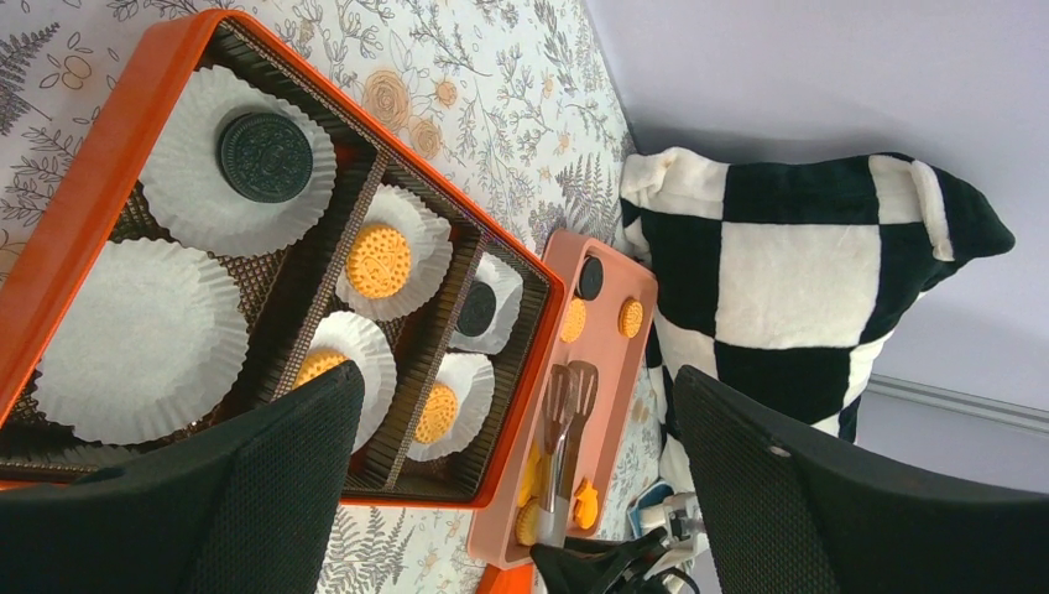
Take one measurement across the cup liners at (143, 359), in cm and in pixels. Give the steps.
True size ≈ 9.6 cm
Edges: (97, 440), (204, 253)
Apparent size = √((204 − 97)² + (440 − 253)²) = 215 px
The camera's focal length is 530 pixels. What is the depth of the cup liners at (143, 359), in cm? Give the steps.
Distance from the camera = focal length × true size ÷ apparent size = 530 × 9.6 ÷ 215 = 23.7 cm
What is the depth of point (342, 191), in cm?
29.3
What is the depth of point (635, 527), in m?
0.867
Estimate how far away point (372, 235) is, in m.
0.338
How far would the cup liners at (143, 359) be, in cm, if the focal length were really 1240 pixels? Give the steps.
Distance from the camera = focal length × true size ÷ apparent size = 1240 × 9.6 ÷ 215 = 55.4 cm
